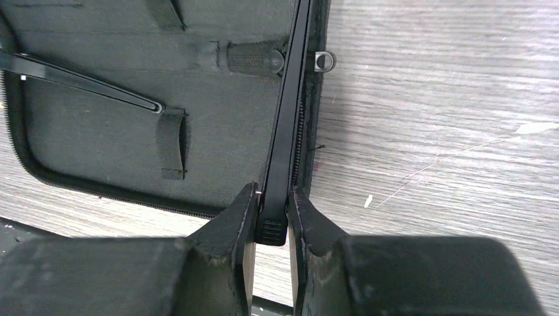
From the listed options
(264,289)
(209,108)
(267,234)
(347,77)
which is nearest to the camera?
(267,234)

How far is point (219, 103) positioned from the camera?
163mm

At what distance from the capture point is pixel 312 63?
0.456 feet

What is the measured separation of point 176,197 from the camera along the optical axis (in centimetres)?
19.0

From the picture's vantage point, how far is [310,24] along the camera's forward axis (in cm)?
12.9

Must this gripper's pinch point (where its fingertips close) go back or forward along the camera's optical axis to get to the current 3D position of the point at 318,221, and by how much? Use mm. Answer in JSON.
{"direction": "back", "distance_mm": 56}

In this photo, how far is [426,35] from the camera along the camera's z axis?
0.129 meters

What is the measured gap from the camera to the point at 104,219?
234 mm

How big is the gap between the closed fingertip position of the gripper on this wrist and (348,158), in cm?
4.5

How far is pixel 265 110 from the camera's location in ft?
0.518

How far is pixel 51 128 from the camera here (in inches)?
8.06

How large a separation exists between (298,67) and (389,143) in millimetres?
63

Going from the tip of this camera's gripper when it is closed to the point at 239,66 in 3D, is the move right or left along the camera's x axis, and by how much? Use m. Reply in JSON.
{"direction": "left", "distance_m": 0.019}

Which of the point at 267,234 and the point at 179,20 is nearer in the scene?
the point at 267,234

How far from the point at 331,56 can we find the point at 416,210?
0.094m

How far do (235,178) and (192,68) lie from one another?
6.8 centimetres

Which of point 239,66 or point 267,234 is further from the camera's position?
point 239,66

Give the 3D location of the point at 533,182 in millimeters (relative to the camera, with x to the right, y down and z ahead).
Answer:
(121, 11, 136)

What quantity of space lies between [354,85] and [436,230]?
0.301 ft

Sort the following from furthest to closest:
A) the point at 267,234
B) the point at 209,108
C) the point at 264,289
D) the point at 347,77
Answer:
the point at 264,289 > the point at 209,108 > the point at 347,77 > the point at 267,234

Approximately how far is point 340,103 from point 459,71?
0.056 m

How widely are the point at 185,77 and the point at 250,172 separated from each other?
0.216 feet

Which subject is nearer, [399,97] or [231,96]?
[399,97]

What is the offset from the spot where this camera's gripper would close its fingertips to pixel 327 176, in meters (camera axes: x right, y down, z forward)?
(0.030, -0.007, 0.016)

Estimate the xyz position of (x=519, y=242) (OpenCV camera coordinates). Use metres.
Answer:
(0.124, 0.043, 0.146)

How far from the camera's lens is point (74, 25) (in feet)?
0.556

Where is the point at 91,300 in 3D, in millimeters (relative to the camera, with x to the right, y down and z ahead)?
(-20, 15, 30)
